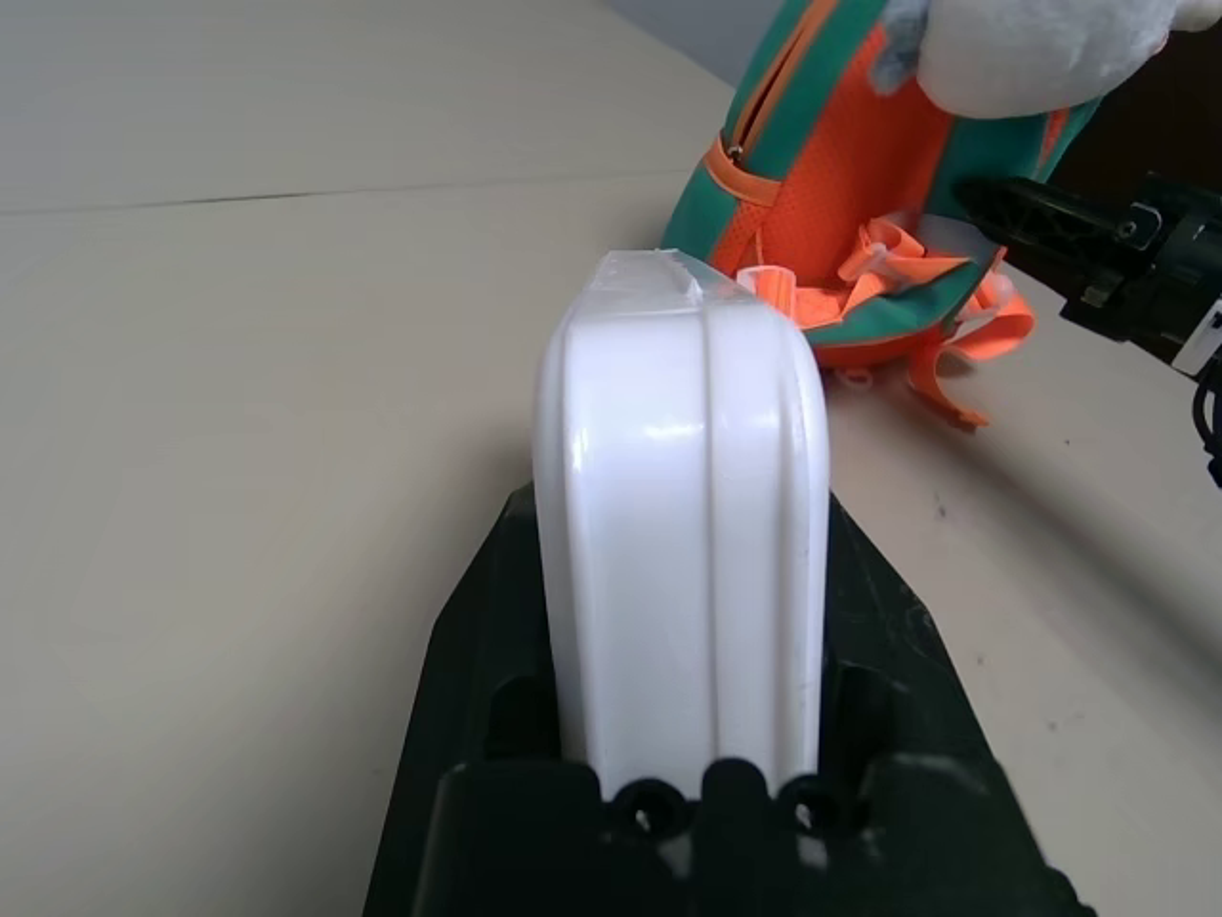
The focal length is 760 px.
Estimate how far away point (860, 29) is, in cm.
31.3
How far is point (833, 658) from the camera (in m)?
0.08
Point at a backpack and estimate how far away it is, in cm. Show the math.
Position in the image: (821, 201)
Endpoints: (724, 122), (1002, 254)
Apparent size = sqrt((1002 - 724)^2 + (254 - 122)^2) = 308 px
True size: about 15.0 cm
Depth = focal length * true size / apparent size = 760 * 15.0 / 308 = 37.0 cm
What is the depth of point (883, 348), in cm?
39.7
